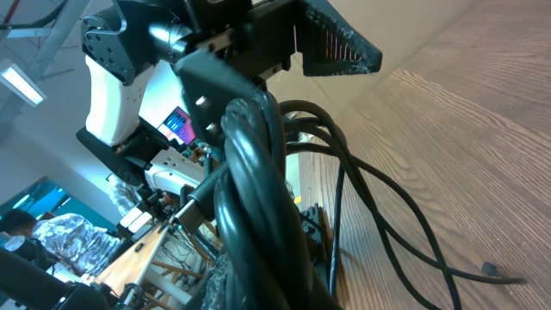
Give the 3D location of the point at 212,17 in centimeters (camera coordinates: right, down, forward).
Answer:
(-4.1, -9.2, 18.9)

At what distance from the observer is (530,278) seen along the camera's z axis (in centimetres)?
28.0

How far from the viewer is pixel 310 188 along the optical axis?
722 millimetres

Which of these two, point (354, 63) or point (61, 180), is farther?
point (61, 180)

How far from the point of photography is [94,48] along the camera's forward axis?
11.10 inches

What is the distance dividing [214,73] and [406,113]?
23.84 inches

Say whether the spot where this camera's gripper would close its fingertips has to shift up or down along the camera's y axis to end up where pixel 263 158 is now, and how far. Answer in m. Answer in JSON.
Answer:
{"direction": "up", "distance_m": 0.034}

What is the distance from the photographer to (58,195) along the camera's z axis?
4714mm

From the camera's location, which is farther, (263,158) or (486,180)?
(486,180)

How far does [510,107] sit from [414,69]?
36.8cm

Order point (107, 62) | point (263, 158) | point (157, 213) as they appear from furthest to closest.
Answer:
point (157, 213)
point (107, 62)
point (263, 158)

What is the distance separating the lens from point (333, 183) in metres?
0.659

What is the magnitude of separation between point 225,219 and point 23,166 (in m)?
6.018

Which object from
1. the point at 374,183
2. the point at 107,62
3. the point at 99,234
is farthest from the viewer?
the point at 99,234

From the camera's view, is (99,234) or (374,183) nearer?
(374,183)

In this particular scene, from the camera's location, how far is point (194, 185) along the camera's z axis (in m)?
0.444

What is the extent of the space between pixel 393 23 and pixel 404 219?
65.9 cm

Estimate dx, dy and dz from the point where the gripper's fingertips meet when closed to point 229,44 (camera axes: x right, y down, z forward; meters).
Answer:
(-0.031, -0.113, 0.105)

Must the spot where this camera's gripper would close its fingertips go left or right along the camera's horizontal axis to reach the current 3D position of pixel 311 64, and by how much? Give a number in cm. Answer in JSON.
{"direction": "right", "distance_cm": 3.3}

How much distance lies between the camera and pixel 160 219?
2341 mm

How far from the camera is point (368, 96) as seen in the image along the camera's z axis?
874 mm

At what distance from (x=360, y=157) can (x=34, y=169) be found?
5.700 metres

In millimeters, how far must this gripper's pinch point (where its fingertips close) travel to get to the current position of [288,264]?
31

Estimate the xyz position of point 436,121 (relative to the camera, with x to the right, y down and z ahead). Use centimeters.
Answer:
(32.4, -6.3, 55.3)

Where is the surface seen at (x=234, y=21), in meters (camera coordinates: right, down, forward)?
(-0.028, -0.095, 0.200)

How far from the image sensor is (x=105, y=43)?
26.6 cm

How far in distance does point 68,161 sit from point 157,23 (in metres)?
5.532
